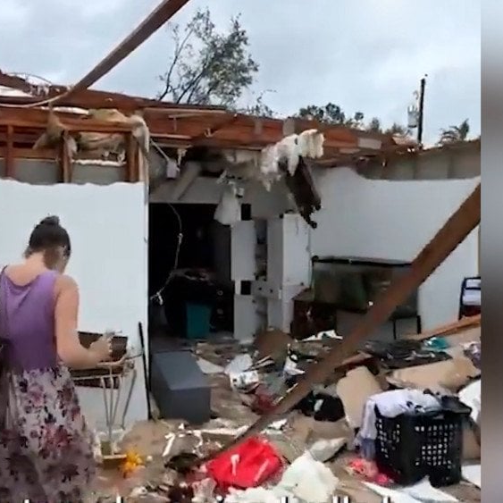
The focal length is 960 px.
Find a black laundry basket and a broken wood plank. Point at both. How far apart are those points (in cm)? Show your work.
Black laundry basket: pixel (423, 445), depth ~ 483.5 cm
Broken wood plank: pixel (378, 309), depth ~ 476.5 cm
Gap in the image plane ~ 72.7 cm
Depth gap = 483.5 - 476.5 = 7.0 cm
Total distance = sqrt(gap in the image plane**2 + depth gap**2) = sqrt(72.7**2 + 7.0**2) = 73.0 cm
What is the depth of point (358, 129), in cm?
473.0
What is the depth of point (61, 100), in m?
4.56
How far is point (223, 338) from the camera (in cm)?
493.5
